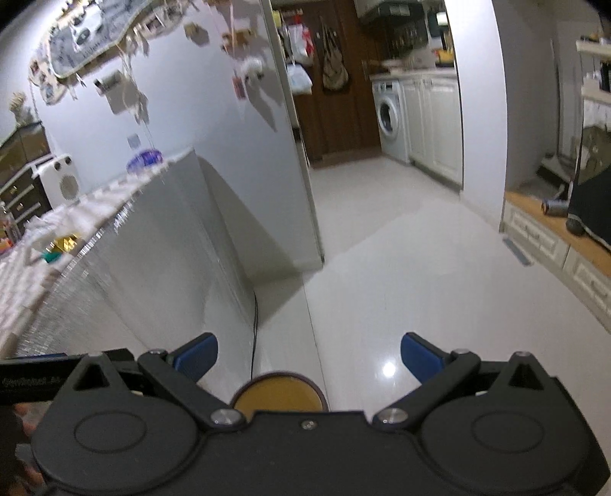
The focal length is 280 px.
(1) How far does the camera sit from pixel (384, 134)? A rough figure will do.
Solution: 271 centimeters.
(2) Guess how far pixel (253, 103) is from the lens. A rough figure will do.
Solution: 99 centimeters.
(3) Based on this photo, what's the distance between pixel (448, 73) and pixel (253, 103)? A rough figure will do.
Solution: 128 centimeters.
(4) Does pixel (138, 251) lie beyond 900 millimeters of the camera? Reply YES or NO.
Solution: NO.
